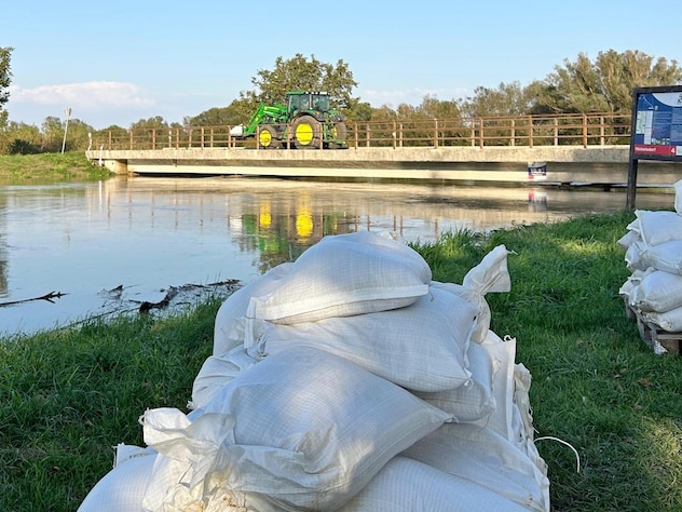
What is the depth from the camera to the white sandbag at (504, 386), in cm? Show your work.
Edges: (497, 335), (502, 436)
Physical size across the line of sight ≈ 30.3 cm
Size in pixels = √((502 - 497)² + (436 - 335)²) = 101 px
Focal length ≈ 860 px
Depth = focal length · physical size / size in pixels = 860 · 30.3 / 101 = 258.0 cm
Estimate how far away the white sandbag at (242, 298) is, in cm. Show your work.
Edges: (277, 265), (218, 356)
Physical size across the line of sight ≈ 37.0 cm
Size in pixels = √((277 - 218)² + (356 - 265)²) = 108 px
Depth = focal length · physical size / size in pixels = 860 · 37.0 / 108 = 294.6 cm
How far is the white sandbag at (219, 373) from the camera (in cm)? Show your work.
Edges: (188, 406), (250, 355)
Physical size across the line of sight ≈ 23.0 cm
Size in pixels = √((250 - 188)² + (406 - 355)²) = 80 px
Depth = focal length · physical size / size in pixels = 860 · 23.0 / 80 = 247.2 cm
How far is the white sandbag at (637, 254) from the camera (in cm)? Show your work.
Edges: (636, 240), (636, 270)
Physical size across the line of sight ≈ 16.0 cm
Size in pixels = 270 - 240 = 30 px
Depth = focal length · physical size / size in pixels = 860 · 16.0 / 30 = 458.7 cm
